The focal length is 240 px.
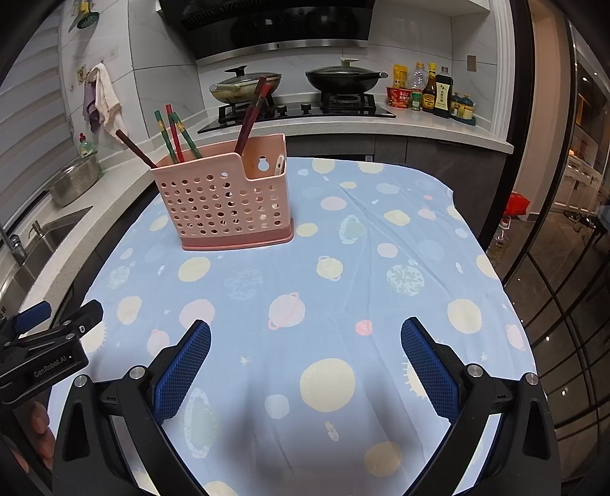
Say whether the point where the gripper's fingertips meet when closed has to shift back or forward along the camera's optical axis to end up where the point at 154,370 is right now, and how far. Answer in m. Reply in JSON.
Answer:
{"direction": "back", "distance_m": 0.065}

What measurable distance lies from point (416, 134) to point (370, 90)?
59.0cm

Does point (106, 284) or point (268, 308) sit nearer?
point (268, 308)

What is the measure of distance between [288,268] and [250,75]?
0.908 metres

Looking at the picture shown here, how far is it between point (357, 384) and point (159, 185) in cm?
33.8

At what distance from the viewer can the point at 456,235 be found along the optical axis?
13.14 inches

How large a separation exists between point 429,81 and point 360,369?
4.153ft

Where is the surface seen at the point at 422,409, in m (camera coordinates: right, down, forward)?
(0.107, 0.142, 0.166)

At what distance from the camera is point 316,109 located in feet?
2.715

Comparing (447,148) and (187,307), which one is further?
(447,148)

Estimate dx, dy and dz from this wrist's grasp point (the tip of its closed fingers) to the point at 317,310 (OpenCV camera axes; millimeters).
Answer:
(11, 23, 128)

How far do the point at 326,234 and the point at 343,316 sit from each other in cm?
14.1

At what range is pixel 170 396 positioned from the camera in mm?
62

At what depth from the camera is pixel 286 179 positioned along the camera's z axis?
0.287 meters

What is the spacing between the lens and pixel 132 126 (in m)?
0.610

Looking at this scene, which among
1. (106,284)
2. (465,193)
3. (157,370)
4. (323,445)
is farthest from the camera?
(465,193)

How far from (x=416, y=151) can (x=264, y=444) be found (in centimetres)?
88.5

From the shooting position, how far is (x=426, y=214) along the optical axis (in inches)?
14.86

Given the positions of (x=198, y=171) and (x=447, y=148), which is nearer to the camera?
(x=198, y=171)

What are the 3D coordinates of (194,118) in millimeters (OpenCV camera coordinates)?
(-573, -706, 957)

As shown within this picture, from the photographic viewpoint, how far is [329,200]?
1.366 ft

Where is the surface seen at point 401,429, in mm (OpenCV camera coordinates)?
(84, 153, 156)

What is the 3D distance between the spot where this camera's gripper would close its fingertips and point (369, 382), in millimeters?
119

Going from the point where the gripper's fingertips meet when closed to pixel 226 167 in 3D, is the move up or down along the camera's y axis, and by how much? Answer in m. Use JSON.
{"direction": "up", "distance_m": 0.142}

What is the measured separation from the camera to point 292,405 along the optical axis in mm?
184

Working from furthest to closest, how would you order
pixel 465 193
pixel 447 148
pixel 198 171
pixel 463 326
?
pixel 465 193 > pixel 447 148 > pixel 198 171 > pixel 463 326

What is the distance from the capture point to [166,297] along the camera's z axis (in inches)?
10.97
